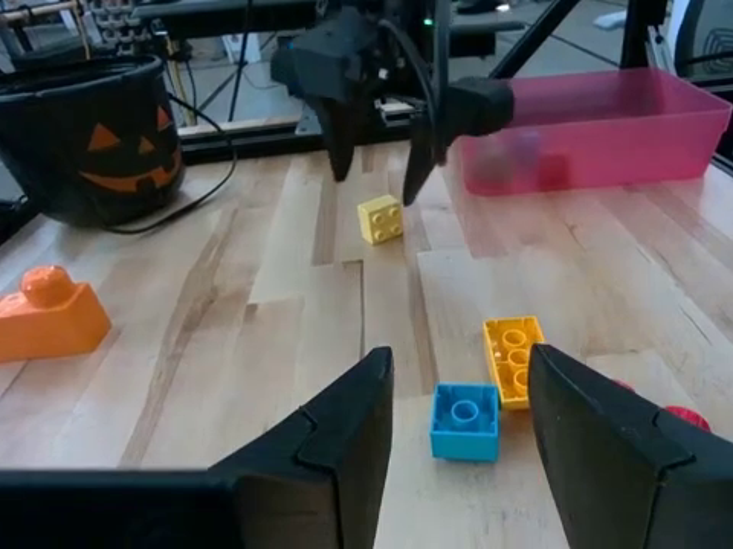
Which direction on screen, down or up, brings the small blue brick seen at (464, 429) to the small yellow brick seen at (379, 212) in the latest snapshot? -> up
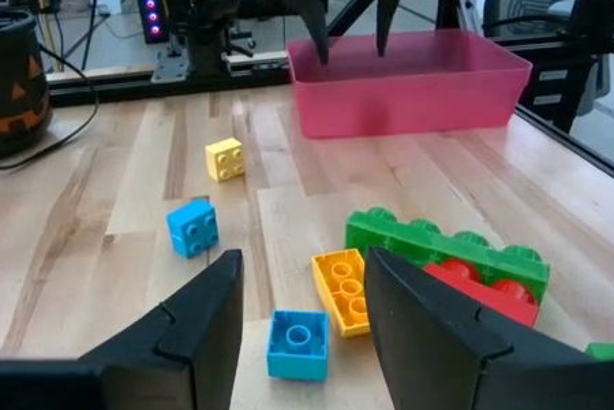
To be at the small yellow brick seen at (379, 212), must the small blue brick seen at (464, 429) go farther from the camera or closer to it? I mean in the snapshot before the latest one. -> farther
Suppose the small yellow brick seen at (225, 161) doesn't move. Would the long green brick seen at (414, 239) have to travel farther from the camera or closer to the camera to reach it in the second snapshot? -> farther
